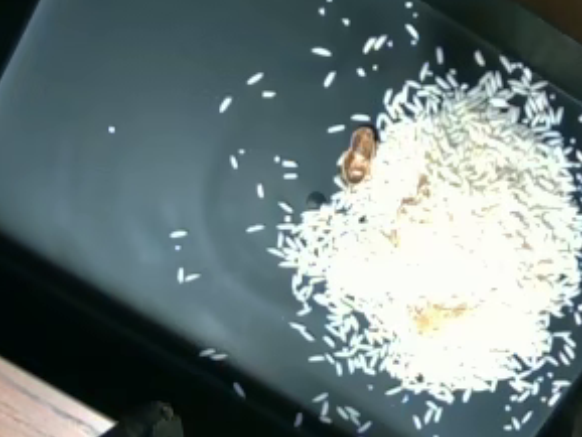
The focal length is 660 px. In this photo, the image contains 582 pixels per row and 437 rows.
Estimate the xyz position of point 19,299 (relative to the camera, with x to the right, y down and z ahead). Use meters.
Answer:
(-0.103, 0.031, 0.265)

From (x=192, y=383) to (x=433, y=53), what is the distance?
0.517ft

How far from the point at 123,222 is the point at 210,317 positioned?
0.162ft

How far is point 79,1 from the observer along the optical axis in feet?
0.809

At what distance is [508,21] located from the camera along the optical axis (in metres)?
0.207

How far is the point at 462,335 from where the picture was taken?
248 millimetres

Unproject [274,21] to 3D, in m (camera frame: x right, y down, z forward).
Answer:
(-0.005, -0.071, 0.237)

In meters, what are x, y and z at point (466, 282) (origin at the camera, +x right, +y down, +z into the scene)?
(0.067, 0.024, 0.243)

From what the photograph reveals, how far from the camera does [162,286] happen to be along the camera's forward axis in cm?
26.3

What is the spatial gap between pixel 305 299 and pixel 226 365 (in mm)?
42

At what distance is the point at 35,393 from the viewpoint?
0.282 m

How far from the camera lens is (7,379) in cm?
28.3

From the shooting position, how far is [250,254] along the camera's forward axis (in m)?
0.256

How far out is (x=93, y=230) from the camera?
0.863ft

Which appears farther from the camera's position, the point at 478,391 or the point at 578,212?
the point at 478,391

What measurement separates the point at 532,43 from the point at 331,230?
0.098 meters

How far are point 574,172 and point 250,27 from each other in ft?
0.426

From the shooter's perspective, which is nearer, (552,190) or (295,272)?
(552,190)

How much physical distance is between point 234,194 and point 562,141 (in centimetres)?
12.4

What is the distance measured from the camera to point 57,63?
0.252 m

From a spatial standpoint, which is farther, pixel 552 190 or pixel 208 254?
pixel 208 254
